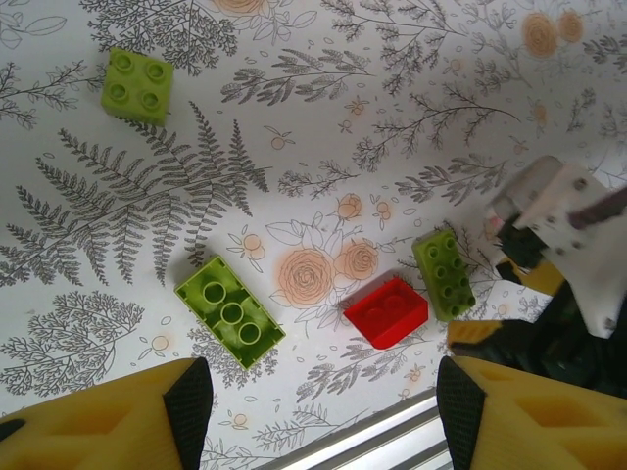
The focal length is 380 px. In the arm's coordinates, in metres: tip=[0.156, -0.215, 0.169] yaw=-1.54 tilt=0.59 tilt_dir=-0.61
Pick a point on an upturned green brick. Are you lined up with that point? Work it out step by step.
Upturned green brick: pixel (229, 311)
Spot straight below the gripper: (235, 297)
Offset right in the image: about -0.003 m
Offset up in the image: about -0.008 m
Image right, in the arm's axes = (cos(yaw), sin(yaw)) = (cos(-1.54), sin(-1.54)) = (0.031, -1.000)
Image up, in the arm's axes = (-sin(yaw), cos(yaw)) = (1.000, 0.031)
Move = offset right * image right + offset up * image up = -0.003 * (0.031, -1.000) + (-0.008) * (1.000, 0.031) = (-0.008, 0.003) m
New position = tip + move = (0.156, -0.215) + (-0.008, 0.003) = (0.148, -0.212) m
Length of the move = sqrt((-0.008)^2 + 0.003^2) = 0.009 m
Lined up (within 0.02 m)? 0.009 < 0.02, so yes
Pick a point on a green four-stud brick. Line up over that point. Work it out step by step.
Green four-stud brick: pixel (138, 87)
Spot straight below the gripper: (235, 297)
Offset right in the image: about -0.051 m
Offset up in the image: about 0.118 m
Image right, in the arm's axes = (cos(yaw), sin(yaw)) = (cos(-1.54), sin(-1.54)) = (0.031, -1.000)
Image up, in the arm's axes = (-sin(yaw), cos(yaw)) = (1.000, 0.031)
Move = offset right * image right + offset up * image up = -0.051 * (0.031, -1.000) + 0.118 * (1.000, 0.031) = (0.116, 0.055) m
New position = tip + move = (0.156, -0.215) + (0.116, 0.055) = (0.272, -0.160) m
Length of the move = sqrt(0.116^2 + 0.055^2) = 0.128 m
Lined up before moving (within 0.02 m)? 0.128 >= 0.02, so no
